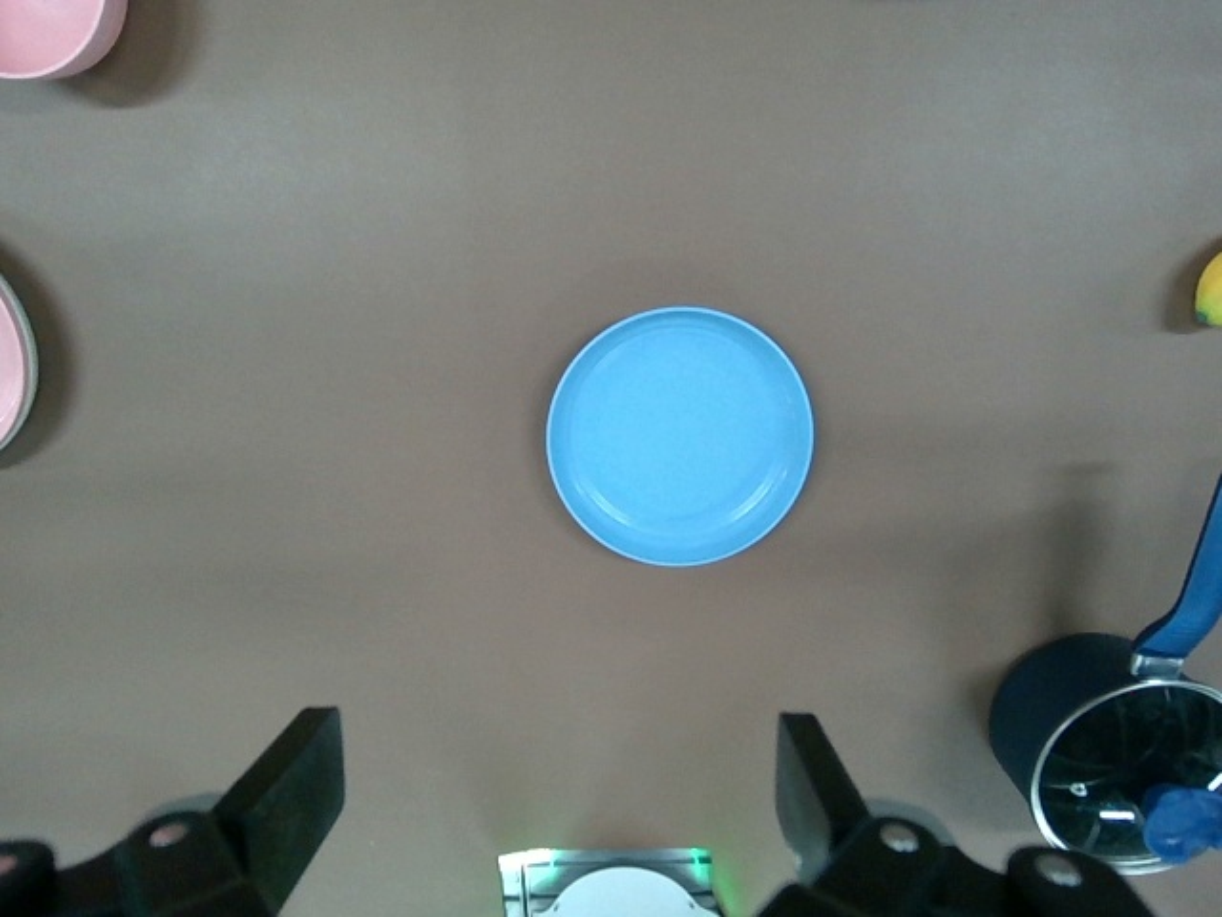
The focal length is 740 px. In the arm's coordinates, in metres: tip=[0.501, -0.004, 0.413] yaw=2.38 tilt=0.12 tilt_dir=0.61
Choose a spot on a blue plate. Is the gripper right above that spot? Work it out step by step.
Blue plate: at (680, 436)
Spot straight below the gripper: (609, 412)
Error right in the image ≈ 0.055 m
Error up in the image ≈ -0.020 m
Image right, in the arm's axes = (cos(yaw), sin(yaw)) = (cos(2.38), sin(2.38)) = (-0.724, 0.690)
Image up, in the arm's axes = (-sin(yaw), cos(yaw)) = (-0.690, -0.724)
Move = error right × image right + error up × image up = 0.055 × (-0.724, 0.690) + (-0.020) × (-0.690, -0.724) = (-0.026, 0.052) m
Goal = tip + move = (0.501, -0.004) + (-0.026, 0.052) = (0.475, 0.048) m
Distance to move = √((-0.026)² + 0.052²) = 0.058 m
Lined up (within 0.02 m)? 0.058 ≥ 0.02, so no
